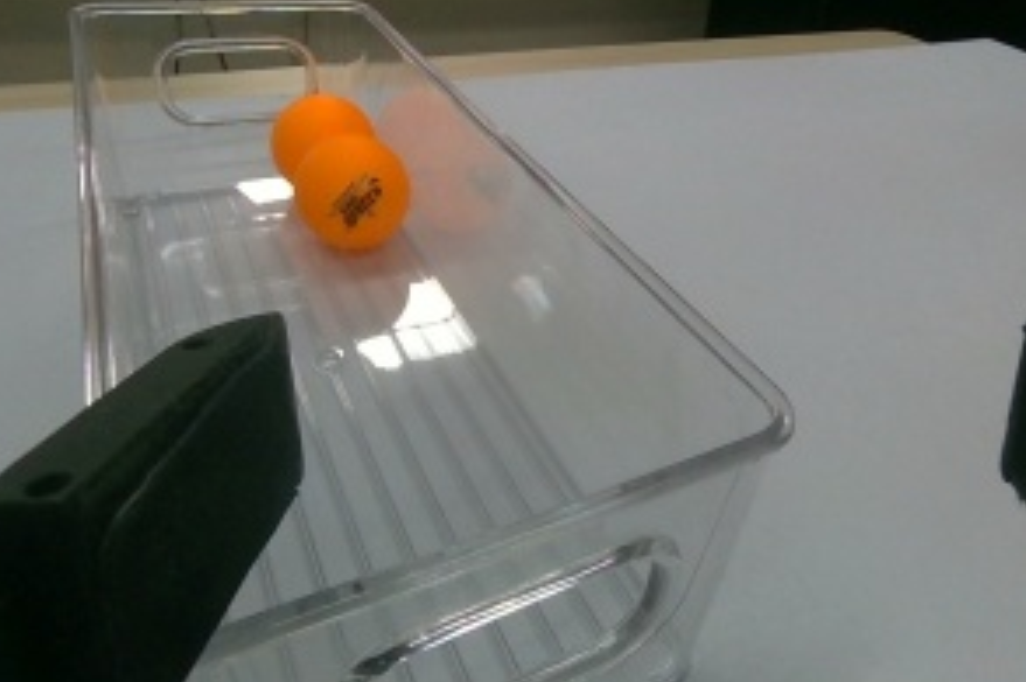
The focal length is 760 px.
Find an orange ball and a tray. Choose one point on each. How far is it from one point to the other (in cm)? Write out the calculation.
Orange ball: pixel (348, 173), depth: about 26.4 cm
Tray: pixel (541, 421), depth: about 22.1 cm
Difference across the image: about 10.5 cm
Depth difference = 26.4 - 22.1 = 4.3 cm
Straight-line distance = sqrt(difference across the image^2 + depth difference^2) = sqrt(10.5^2 + 4.3^2) = 11.3 cm
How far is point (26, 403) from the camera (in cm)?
21.0
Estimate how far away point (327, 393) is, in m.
0.222
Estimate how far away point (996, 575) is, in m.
0.194
